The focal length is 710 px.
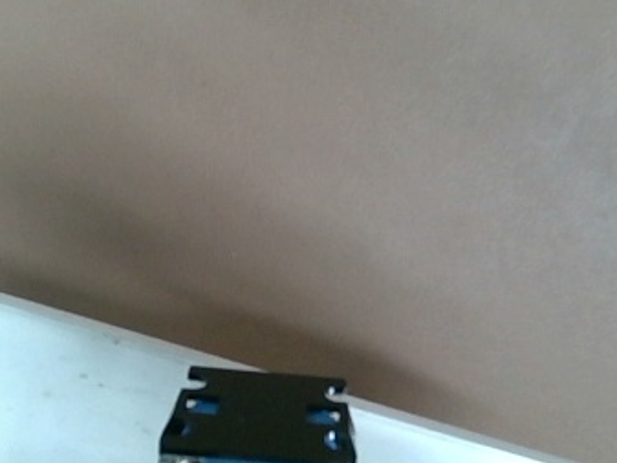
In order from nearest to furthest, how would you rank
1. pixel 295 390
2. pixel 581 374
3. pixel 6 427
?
pixel 295 390
pixel 6 427
pixel 581 374

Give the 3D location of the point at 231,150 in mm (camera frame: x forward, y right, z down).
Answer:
(345, -37, -38)

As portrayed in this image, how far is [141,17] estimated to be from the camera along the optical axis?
1.137ft

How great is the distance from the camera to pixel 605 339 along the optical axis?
33.1cm

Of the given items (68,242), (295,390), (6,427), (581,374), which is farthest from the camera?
(68,242)

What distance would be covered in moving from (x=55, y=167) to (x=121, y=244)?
50mm

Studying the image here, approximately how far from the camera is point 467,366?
1.113 ft

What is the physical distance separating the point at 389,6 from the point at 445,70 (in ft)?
0.129

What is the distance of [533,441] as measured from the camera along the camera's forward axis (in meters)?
0.339

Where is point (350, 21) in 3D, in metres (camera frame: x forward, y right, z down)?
(0.335, 0.020, -0.097)

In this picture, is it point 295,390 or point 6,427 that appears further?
point 6,427

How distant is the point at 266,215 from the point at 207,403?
20.7cm

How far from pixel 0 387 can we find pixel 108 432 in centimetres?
3.9

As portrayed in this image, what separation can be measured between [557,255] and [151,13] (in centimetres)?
22.4

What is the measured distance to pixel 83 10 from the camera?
1.147 feet

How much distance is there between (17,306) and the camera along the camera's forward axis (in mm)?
228

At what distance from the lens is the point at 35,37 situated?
1.158ft

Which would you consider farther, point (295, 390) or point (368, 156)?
point (368, 156)

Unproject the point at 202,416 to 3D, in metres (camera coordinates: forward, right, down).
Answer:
(0.136, -0.021, 0.036)

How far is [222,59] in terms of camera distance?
0.343m

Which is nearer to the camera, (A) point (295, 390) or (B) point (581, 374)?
(A) point (295, 390)

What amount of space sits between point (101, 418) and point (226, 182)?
0.144 meters

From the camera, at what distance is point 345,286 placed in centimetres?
34.3
